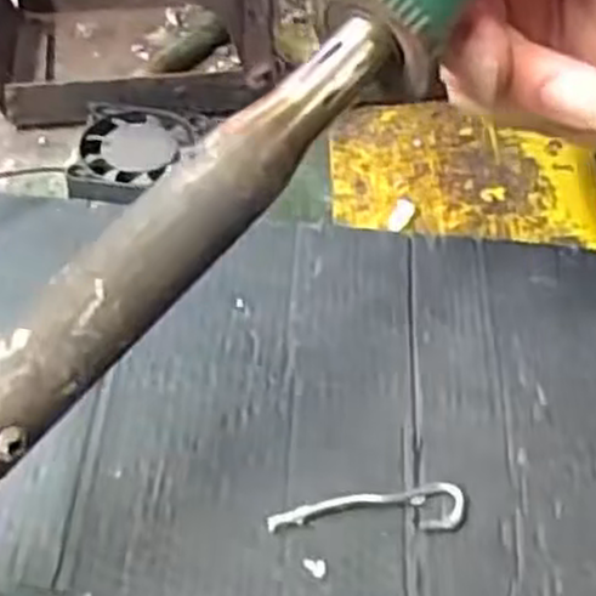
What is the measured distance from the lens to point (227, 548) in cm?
23.4

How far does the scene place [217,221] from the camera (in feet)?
0.63

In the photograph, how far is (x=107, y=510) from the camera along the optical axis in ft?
0.78

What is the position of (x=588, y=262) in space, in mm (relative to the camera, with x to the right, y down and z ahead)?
(88, -11, 297)

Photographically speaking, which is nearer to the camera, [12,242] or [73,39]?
[12,242]

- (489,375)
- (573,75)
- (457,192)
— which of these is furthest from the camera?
(457,192)

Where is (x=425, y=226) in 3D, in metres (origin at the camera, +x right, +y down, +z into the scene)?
(0.041, -0.023, 0.309)

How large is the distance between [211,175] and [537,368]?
0.401 feet

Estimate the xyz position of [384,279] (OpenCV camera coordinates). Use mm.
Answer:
(26, -6, 289)

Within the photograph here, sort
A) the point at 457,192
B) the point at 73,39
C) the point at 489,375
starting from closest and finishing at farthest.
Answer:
the point at 489,375 → the point at 457,192 → the point at 73,39

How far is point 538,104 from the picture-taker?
0.24 m

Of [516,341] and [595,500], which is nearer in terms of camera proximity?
[595,500]

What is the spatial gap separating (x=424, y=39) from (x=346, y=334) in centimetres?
9.9

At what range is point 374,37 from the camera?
0.687 feet

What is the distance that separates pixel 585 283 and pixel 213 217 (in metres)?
0.14

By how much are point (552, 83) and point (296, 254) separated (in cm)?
9.6

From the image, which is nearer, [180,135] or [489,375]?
[489,375]

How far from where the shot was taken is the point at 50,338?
0.18 metres

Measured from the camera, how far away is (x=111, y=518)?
9.33 inches

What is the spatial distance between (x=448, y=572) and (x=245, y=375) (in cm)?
7.2

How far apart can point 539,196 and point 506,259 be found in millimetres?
34

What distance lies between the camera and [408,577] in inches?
9.15

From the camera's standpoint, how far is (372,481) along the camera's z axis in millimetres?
245
